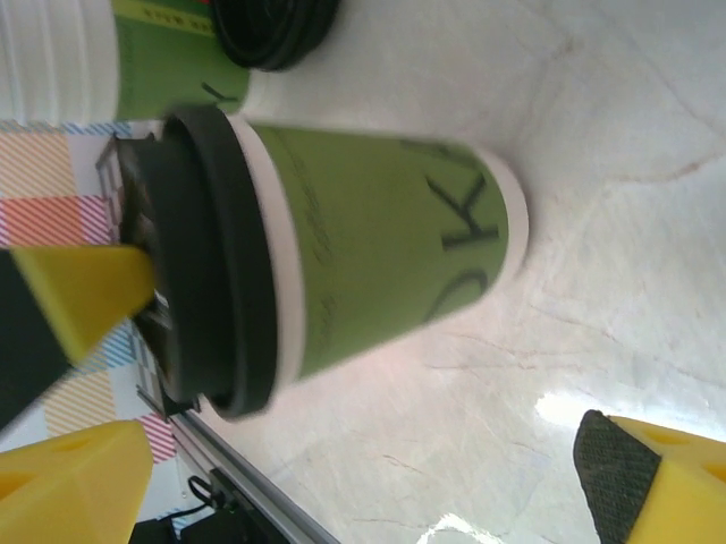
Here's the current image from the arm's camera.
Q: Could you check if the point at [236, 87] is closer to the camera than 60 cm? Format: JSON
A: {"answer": true}
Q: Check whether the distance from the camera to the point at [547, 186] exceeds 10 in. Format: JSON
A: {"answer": false}
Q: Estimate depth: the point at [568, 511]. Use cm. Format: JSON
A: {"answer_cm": 17.1}
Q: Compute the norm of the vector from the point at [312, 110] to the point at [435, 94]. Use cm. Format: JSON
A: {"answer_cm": 9.8}
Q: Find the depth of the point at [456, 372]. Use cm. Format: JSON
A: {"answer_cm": 20.6}
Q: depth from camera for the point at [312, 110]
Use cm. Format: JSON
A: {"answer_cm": 26.5}
